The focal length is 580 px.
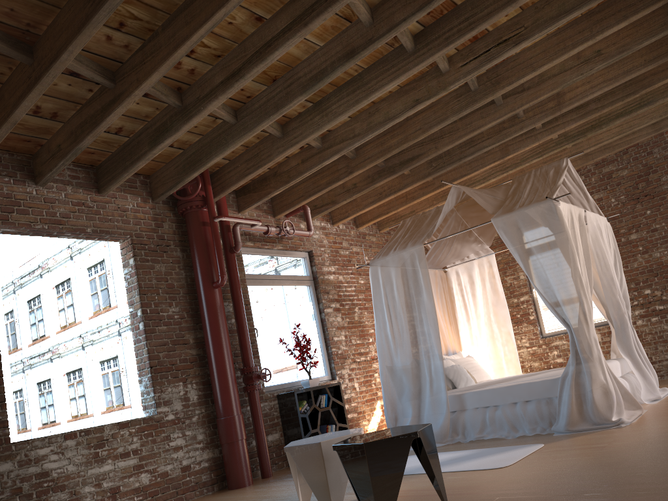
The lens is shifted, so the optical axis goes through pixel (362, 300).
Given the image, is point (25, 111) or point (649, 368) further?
point (649, 368)

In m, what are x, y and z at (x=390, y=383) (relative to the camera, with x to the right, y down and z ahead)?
(0.31, 0.92, 6.38)

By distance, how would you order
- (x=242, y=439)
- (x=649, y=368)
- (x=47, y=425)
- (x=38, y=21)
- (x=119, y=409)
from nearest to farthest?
1. (x=38, y=21)
2. (x=242, y=439)
3. (x=649, y=368)
4. (x=119, y=409)
5. (x=47, y=425)

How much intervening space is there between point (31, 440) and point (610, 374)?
4982 millimetres

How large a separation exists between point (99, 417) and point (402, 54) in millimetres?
26319

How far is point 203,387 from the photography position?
19.8ft

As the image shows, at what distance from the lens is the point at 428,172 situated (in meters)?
7.43

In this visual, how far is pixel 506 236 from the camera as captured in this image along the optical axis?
18.4 feet

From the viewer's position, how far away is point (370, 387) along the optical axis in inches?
324

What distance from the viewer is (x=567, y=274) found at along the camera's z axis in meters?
5.28

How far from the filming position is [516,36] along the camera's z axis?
191 inches

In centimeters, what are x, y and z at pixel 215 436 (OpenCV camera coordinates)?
(-153, 142, 602)

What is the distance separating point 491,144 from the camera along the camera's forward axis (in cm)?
690

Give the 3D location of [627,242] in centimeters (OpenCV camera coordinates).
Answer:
(378, -83, 822)

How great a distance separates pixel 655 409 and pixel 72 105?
228 inches

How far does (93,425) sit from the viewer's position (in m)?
27.1

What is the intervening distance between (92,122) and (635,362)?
5.75 metres

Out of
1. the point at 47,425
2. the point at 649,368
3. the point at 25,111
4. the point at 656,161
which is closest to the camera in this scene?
the point at 25,111

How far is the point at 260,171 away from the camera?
19.7 feet

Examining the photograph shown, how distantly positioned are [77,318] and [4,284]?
343 inches

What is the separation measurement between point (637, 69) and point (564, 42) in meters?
1.23

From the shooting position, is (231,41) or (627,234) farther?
(627,234)

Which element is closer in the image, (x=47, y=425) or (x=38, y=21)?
(x=38, y=21)
